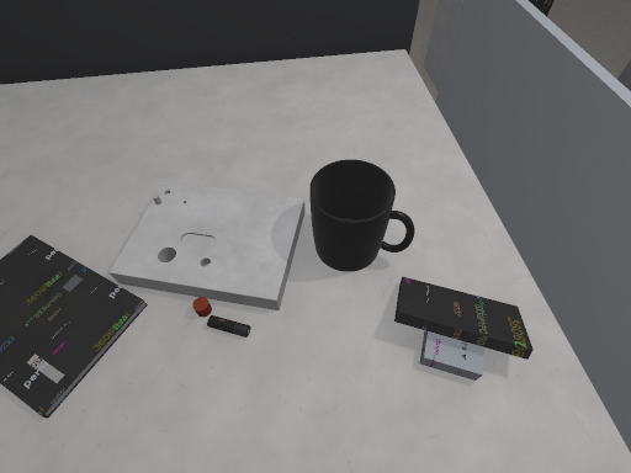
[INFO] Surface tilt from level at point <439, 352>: 0 deg
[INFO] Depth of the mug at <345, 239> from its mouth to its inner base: 11 centimetres
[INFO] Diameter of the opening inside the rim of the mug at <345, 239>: 9 centimetres
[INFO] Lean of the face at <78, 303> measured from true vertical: 90 deg
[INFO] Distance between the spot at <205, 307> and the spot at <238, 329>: 5 centimetres
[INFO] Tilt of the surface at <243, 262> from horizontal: 0 deg
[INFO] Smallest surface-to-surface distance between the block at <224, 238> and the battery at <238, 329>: 2 centimetres
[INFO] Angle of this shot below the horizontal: 54 deg
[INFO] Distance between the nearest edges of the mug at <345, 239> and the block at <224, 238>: 2 centimetres
